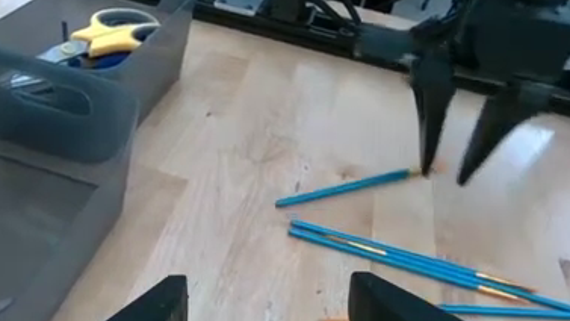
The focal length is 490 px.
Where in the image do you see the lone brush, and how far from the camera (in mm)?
(346,186), 395 mm

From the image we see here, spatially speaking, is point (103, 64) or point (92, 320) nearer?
point (92, 320)

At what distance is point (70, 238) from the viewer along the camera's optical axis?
23.7 cm

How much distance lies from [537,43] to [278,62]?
11.17 inches

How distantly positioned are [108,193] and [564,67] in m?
0.277

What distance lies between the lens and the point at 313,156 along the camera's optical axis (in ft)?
1.388

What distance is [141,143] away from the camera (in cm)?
38.6

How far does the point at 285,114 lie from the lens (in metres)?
0.466

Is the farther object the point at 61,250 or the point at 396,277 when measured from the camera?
the point at 396,277

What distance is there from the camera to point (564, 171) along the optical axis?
493 mm

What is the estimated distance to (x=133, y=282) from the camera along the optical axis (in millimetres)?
280

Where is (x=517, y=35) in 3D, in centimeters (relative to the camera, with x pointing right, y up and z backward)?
(13.4, 7.2, -31.1)

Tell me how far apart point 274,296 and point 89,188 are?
5.88 inches

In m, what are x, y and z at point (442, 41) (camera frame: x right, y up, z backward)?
(0.107, 0.081, -0.365)

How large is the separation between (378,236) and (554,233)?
0.152 m

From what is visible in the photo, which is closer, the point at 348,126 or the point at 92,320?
the point at 92,320

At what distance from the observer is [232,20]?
1.921 ft

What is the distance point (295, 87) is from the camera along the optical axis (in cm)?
51.3
